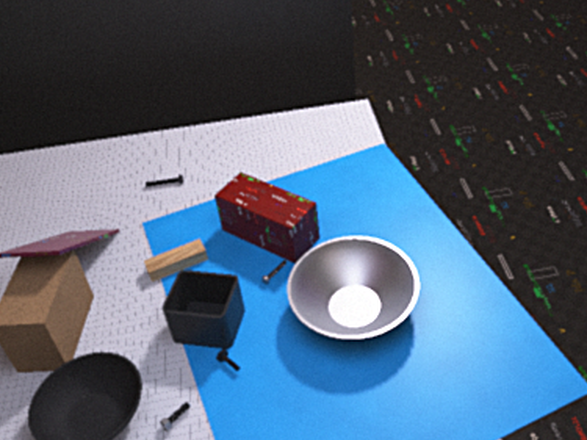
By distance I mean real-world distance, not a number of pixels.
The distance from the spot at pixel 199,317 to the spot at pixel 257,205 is 167 millimetres.
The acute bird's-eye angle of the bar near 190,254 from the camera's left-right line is 25°.
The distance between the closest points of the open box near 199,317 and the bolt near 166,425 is 71 millimetres.
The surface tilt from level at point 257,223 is 89°.
